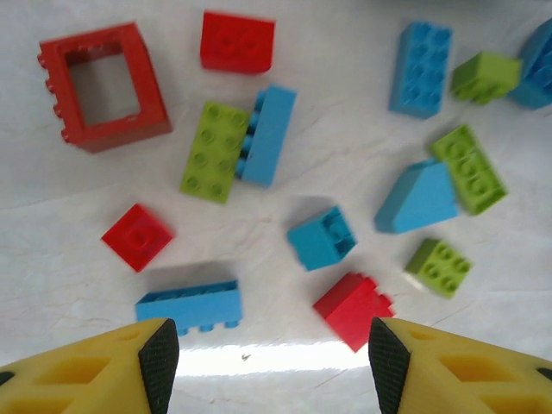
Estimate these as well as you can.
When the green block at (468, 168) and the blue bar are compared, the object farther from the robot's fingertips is the green block.
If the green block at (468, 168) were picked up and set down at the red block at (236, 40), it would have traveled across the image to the left.
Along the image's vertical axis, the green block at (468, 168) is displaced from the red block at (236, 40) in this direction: down.
